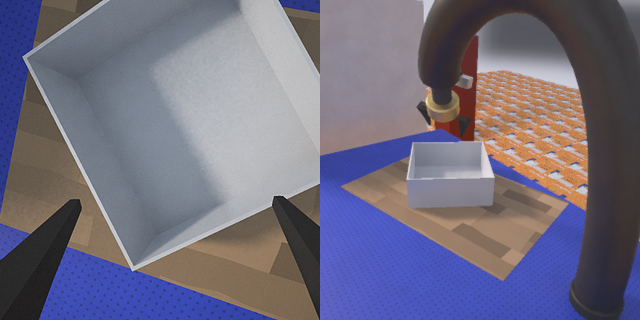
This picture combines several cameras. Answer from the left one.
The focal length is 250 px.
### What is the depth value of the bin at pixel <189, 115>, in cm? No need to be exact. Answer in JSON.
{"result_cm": 28}

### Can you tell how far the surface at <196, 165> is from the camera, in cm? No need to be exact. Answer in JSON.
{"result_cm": 28}

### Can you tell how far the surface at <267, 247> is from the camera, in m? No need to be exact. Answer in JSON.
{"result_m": 0.27}

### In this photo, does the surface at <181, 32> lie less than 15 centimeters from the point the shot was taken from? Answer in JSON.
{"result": false}

